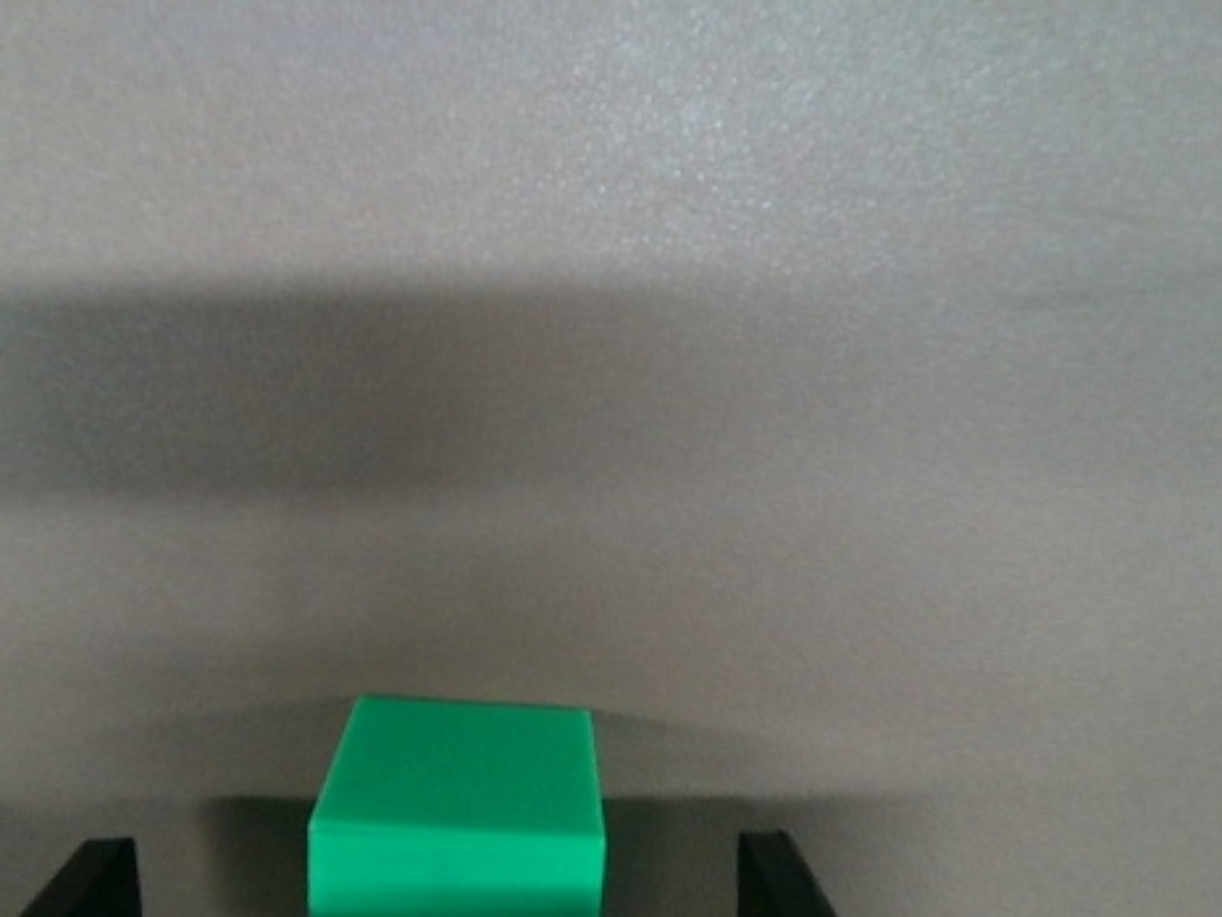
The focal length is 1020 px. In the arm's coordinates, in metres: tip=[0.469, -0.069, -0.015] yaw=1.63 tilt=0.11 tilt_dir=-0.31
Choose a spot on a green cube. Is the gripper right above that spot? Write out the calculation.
Green cube: at (458, 836)
Going straight down, the gripper lands at: (441, 855)
Gap right in the image: about 0.007 m
Gap up in the image: about 0.027 m
Image right, in the arm's axes = (cos(yaw), sin(yaw)) = (cos(1.63), sin(1.63)) = (-0.059, 0.998)
Image up, in the arm's axes = (-sin(yaw), cos(yaw)) = (-0.998, -0.059)
Move = gap right * image right + gap up * image up = 0.007 * (-0.059, 0.998) + 0.027 * (-0.998, -0.059) = (-0.027, 0.005) m
Target = tip + move = (0.469, -0.069) + (-0.027, 0.005) = (0.442, -0.064) m
Length of the move = sqrt((-0.027)^2 + 0.005^2) = 0.027 m
Lined up (within 0.02 m)? 0.027 >= 0.02, so no
